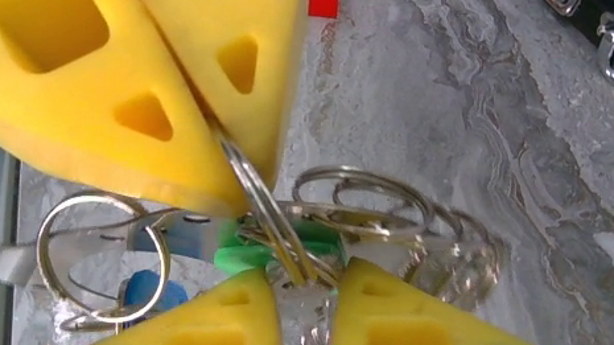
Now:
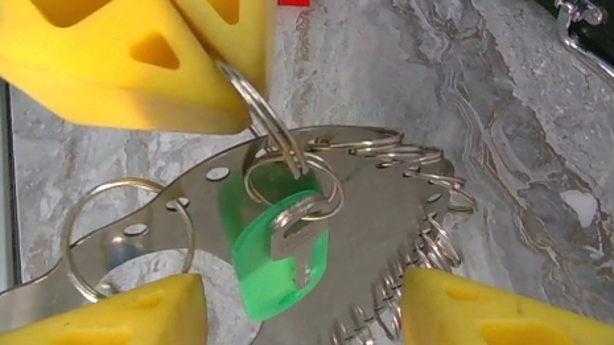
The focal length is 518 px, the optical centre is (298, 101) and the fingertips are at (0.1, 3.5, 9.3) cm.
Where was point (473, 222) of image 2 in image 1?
[495, 260]
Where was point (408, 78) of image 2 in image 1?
[435, 99]
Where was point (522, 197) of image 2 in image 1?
[550, 235]
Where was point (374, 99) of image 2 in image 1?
[397, 119]
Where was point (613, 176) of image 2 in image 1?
out of view
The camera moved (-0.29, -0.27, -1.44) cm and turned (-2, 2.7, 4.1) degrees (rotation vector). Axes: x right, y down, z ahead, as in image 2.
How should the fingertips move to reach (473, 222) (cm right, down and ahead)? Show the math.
Same point in image 1: (495, 260)
Lens distortion: small
Corrected for the turn = (495, 260) rotated by (2, -2.7, -4.1) degrees = (476, 225)
Disparity in x = 476 - 473 = 3 px, too small to triangulate
Depth by eye ≈ 27.7 cm
Right of the camera = (x - centre x) · depth / focal length = (473 - 298) · 27.7 / 518 = 9.4 cm
Down from the camera = (y - centre y) · depth / focal length = (222 - 101) · 27.7 / 518 = 6.5 cm
Offset = (right, down, depth) - fingertips = (9.4, 6.5, 27.7) - (0.1, 3.5, 9.3) = (9.3, 3.0, 18.4) cm
Between the fingers? no
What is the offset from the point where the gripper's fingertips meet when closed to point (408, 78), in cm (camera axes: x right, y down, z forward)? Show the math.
Same point in image 1: (435, 99)
Lens distortion: small
Corrected for the turn = (435, 99) rotated by (2, -2.7, -4.1) degrees = (408, 72)
Disparity in y = 72 - 78 = -6 px, too small to triangulate
Depth by eye ≈ 33.8 cm
Right of the camera = (x - centre x) · depth / focal length = (408 - 298) · 33.8 / 518 = 7.2 cm
Down from the camera = (y - centre y) · depth / focal length = (78 - 101) · 33.8 / 518 = -1.5 cm
Offset = (right, down, depth) - fingertips = (7.2, -1.5, 33.8) - (0.1, 3.5, 9.3) = (7.1, -5.0, 24.5) cm
Between the fingers? no
